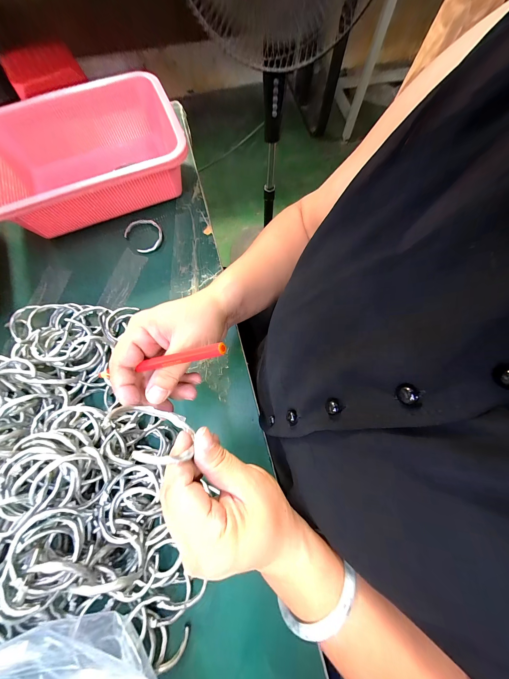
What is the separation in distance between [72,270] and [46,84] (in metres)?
1.23

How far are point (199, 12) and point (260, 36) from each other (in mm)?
132

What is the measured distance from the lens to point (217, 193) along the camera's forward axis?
1.39 metres

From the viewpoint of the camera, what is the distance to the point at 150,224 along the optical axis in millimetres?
399

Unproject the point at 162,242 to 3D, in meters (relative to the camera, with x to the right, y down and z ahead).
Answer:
(-0.151, -0.160, 0.389)

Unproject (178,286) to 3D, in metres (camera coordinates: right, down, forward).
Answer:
(-0.118, -0.082, 0.370)

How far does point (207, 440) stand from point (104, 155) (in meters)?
0.55

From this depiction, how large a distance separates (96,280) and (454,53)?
1.51m

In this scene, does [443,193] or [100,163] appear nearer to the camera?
[443,193]

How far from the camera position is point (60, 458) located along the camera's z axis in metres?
0.22

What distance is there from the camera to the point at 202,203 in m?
0.41

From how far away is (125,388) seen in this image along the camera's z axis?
0.19 m

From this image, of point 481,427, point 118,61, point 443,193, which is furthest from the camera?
point 118,61

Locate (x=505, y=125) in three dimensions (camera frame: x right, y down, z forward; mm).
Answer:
(125, -106, 118)

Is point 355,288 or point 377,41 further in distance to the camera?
point 377,41

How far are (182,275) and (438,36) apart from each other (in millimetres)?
1340

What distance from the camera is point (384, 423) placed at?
0.13 meters

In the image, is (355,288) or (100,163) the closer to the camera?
(355,288)

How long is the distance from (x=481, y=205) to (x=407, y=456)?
0.14 m

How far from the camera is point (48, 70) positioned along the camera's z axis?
3.123 feet

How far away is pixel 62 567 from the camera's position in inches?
8.14

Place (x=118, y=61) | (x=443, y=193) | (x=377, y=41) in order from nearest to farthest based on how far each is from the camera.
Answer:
(x=443, y=193)
(x=118, y=61)
(x=377, y=41)

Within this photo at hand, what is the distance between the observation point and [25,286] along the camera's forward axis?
37.0cm
